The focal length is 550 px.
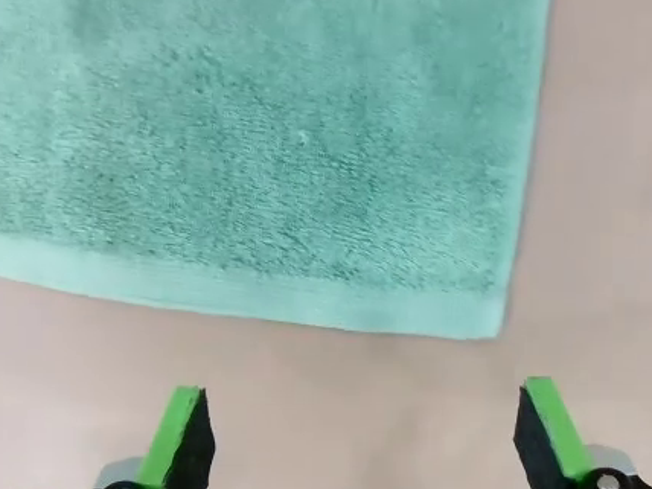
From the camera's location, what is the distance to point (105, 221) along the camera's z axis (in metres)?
0.197

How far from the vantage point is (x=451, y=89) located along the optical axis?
0.173m

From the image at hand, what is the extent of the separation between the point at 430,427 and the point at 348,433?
3.3cm

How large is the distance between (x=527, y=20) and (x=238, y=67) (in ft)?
0.321

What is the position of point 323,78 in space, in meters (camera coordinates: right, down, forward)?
(-0.001, -0.055, 0.177)

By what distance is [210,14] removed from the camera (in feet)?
0.571

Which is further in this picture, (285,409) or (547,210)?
(285,409)

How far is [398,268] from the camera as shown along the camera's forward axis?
0.625 ft

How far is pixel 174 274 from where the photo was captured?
0.200 meters

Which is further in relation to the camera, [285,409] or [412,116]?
[285,409]

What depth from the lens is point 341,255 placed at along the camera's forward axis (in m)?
0.191

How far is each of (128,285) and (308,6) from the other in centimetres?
12.1

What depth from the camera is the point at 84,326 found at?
21.1 centimetres

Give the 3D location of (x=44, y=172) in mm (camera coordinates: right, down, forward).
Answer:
(-109, -27, 195)

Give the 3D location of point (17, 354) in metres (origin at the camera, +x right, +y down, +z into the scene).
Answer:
(-0.139, 0.049, 0.219)

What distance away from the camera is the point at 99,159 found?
19.1 cm

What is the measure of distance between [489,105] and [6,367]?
232 mm

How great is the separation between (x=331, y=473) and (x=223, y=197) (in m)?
0.121

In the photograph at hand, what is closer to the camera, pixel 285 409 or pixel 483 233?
pixel 483 233

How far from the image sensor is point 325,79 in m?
0.177

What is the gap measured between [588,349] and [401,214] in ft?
0.296
